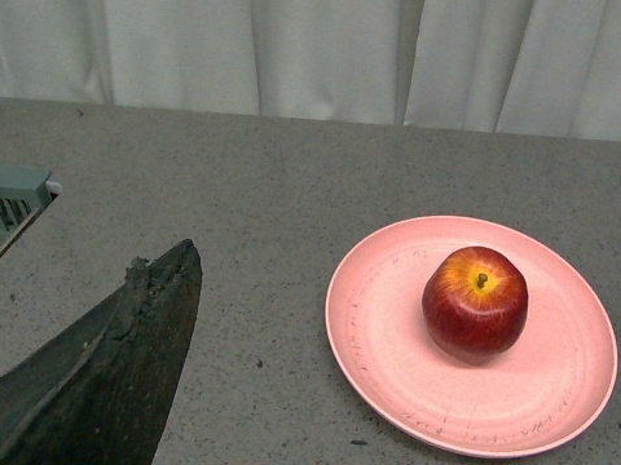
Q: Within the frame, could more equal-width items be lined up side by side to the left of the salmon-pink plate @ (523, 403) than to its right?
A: Yes
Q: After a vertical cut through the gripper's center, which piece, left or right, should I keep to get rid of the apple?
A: Left
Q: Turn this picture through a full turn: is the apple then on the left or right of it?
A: Right
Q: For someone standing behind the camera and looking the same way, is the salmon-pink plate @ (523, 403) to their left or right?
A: Right
